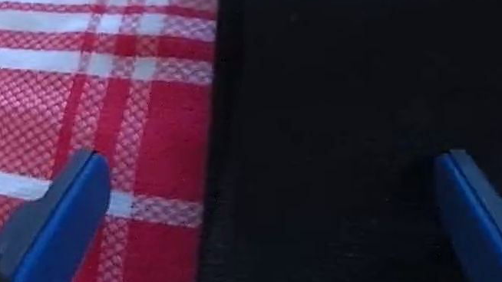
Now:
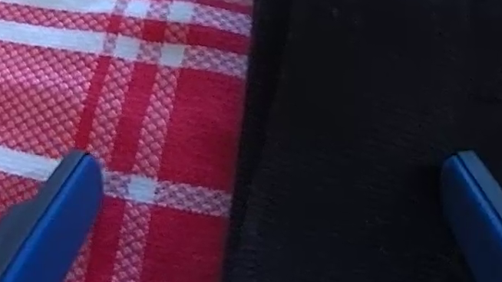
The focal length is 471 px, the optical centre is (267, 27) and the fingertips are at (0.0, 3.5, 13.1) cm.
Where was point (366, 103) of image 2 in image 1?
[329, 105]
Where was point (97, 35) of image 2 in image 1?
[72, 54]
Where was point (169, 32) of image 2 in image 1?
[140, 45]
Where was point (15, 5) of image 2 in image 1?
out of view
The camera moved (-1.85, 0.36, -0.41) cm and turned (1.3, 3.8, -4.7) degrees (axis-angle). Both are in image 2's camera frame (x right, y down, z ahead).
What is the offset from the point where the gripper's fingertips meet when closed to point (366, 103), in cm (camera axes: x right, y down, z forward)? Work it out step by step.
Same point in image 1: (329, 105)
Lens distortion: small
Without the rotation = (329, 105) rotated by (-1.3, -3.8, 4.7) degrees = (291, 119)
Parallax in x = 291 - 366 = -75 px
Pixels from centre = 291 - 267 = 24 px
Depth = (focal length · move right - pixels from centre · move ahead) / parallax = (471 · (-1.85) - 24 · (-0.41)) / (-75) = (-871.35 - (-9.84)) / (-75) = -861.51 / (-75) = 11.5 cm
Right of the camera = (x - centre x) · depth / focal length = (366 - 267) · 11.5 / 471 = 2.4 cm
Down from the camera = (y - centre y) · depth / focal length = (103 - 27) · 11.5 / 471 = 1.9 cm
From the fingertips = (right, down, depth) - fingertips = (2.4, 1.9, 11.5) - (0.0, 3.5, 13.1) = (2.4, -1.6, -1.6) cm
Between the fingers? no
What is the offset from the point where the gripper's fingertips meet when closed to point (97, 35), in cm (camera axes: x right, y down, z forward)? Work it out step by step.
Same point in image 1: (72, 54)
Lens distortion: too large to triangulate
Depth ≈ 13.8 cm
Right of the camera ≈ -5.2 cm
Down from the camera ≈ 0.2 cm
From the fingertips = (right, down, depth) - fingertips = (-5.2, 0.2, 13.8) - (0.0, 3.5, 13.1) = (-5.2, -3.3, 0.7) cm
Between the fingers? no
